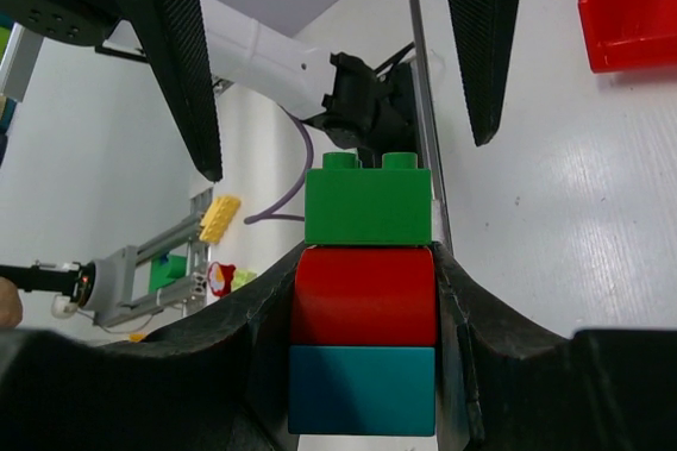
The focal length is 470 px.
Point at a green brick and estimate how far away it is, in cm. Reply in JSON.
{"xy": [358, 206], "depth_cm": 11.5}
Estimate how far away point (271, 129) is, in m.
0.826
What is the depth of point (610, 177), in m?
0.419
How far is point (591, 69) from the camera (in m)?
0.425
